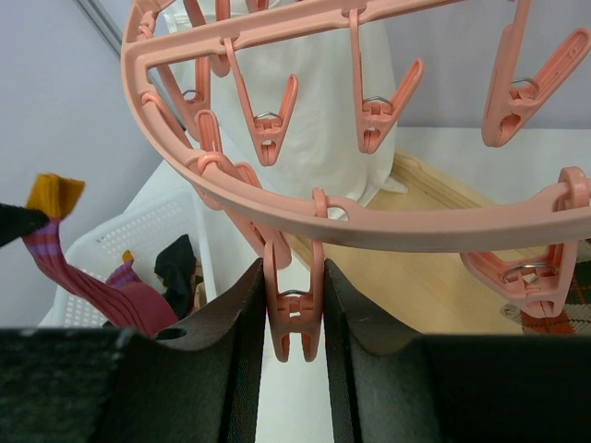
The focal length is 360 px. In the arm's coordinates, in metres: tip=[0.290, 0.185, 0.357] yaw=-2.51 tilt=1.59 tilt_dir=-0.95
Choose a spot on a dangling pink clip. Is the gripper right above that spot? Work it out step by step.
Dangling pink clip: pixel (376, 117)
Where the gripper would land: (296, 264)
Offset right in the image ≈ 0.044 m
Offset up in the image ≈ 0.084 m
Image right, in the arm's axes = (cos(yaw), sin(yaw)) = (cos(-2.51), sin(-2.51)) = (-0.807, -0.590)
Image up, in the arm's axes = (-sin(yaw), cos(yaw)) = (0.590, -0.807)
Move = offset right × image right + offset up × image up = 0.044 × (-0.807, -0.590) + 0.084 × (0.590, -0.807) = (0.014, -0.094) m
Target = tip + move = (0.290, 0.185) + (0.014, -0.094) = (0.304, 0.091) m
Distance to move = √(0.014² + (-0.094)²) = 0.095 m
Lined up (within 0.02 m)? 0.095 ≥ 0.02, so no
